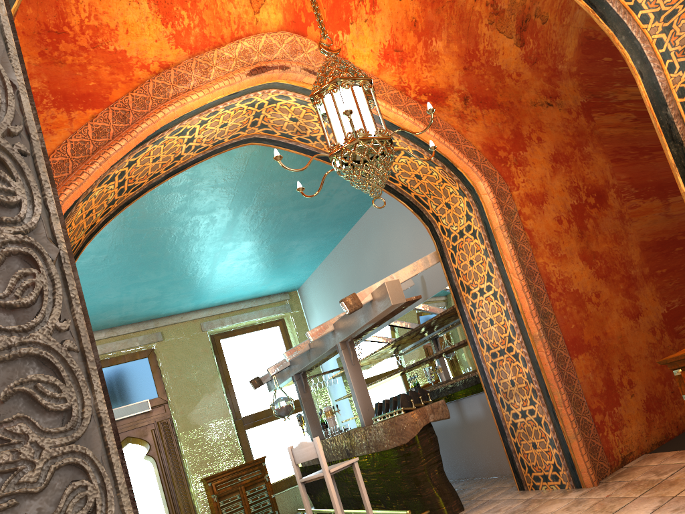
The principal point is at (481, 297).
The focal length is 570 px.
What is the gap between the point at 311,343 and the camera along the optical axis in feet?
26.3

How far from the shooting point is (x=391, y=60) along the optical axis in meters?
5.56

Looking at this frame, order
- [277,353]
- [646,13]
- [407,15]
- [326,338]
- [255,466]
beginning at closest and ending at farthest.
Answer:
[646,13]
[407,15]
[326,338]
[255,466]
[277,353]

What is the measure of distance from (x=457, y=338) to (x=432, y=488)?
2.12 metres

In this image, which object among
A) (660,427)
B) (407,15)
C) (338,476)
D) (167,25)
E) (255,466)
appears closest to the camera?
(167,25)

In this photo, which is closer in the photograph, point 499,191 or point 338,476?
point 499,191

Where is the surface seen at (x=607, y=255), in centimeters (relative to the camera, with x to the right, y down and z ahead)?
(146, -49, 652)

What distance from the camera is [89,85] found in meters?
4.11

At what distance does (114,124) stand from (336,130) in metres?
1.66

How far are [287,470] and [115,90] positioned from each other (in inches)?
350

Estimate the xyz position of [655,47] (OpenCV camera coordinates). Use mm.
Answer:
(1186, -1738, 3952)

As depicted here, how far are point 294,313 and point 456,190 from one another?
7.52 meters

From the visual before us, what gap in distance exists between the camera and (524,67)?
6598mm

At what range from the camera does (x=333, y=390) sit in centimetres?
1199

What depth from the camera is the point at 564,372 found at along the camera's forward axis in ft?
18.6

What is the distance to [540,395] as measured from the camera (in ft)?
18.7

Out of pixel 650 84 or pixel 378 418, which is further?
pixel 378 418

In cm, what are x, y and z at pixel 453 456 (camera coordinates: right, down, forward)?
(-36, 237, 853)

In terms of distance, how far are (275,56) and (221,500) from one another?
325 inches

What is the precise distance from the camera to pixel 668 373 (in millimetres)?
6482

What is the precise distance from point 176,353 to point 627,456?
8981mm

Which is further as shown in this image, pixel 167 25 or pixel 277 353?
pixel 277 353

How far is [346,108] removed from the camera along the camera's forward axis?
11.4 ft
